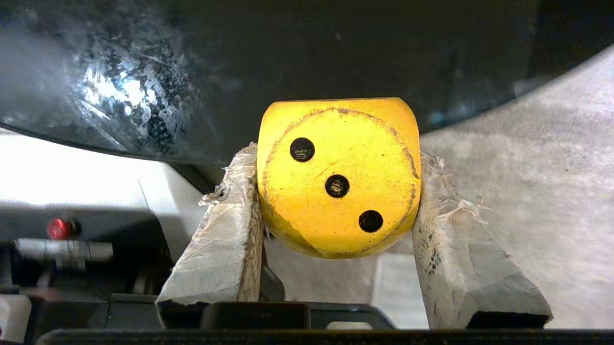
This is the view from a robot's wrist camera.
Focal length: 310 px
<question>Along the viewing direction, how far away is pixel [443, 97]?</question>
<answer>8.1 inches</answer>
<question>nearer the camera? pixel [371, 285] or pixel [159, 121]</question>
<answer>Pixel [159, 121]</answer>
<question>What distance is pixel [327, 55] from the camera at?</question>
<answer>7.9 inches</answer>
